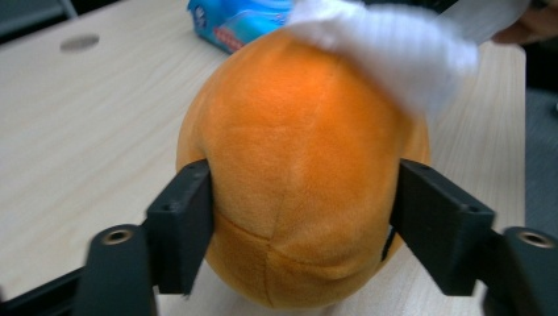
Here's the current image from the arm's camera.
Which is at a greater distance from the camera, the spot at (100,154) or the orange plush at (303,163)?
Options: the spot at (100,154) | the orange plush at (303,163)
the spot at (100,154)
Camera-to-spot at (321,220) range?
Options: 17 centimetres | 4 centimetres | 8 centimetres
8 centimetres
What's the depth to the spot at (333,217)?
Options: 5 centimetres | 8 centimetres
8 centimetres
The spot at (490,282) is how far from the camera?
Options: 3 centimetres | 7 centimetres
7 centimetres
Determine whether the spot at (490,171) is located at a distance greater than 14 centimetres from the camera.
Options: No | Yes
Yes
